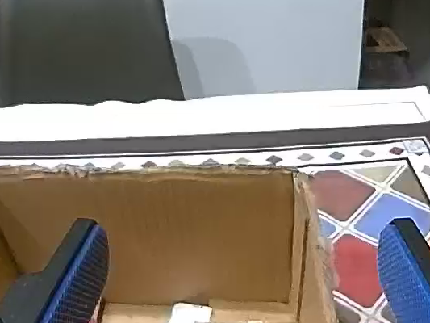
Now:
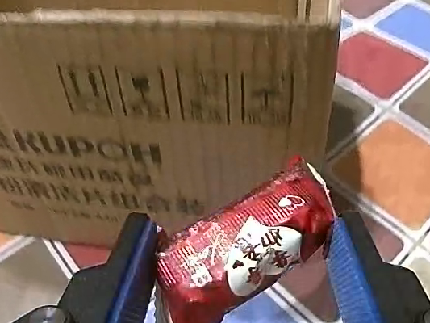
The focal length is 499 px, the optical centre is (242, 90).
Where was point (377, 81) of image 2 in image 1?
[361, 288]
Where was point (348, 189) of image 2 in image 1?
out of view
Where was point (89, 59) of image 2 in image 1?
out of view
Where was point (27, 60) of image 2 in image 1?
out of view
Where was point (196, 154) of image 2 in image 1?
out of view
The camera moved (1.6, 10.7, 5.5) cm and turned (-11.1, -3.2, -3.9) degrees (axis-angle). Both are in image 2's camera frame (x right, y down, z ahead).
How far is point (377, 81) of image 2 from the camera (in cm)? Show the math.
In image 1: (361, 288)
Lens distortion: too large to triangulate
Depth by eye ~ 36.8 cm
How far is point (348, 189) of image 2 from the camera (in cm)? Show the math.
In image 1: out of view, so can't triangulate
Depth by eye ~ 29.2 cm
